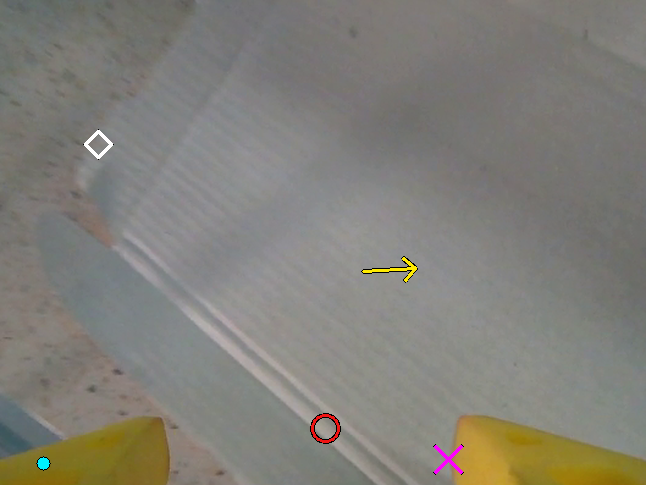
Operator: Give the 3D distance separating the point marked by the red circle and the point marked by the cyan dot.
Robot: 84 mm
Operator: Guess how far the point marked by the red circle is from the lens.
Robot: 138 mm
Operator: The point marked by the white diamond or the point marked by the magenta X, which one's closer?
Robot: the point marked by the magenta X
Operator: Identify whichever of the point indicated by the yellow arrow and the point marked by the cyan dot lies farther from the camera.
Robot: the point indicated by the yellow arrow
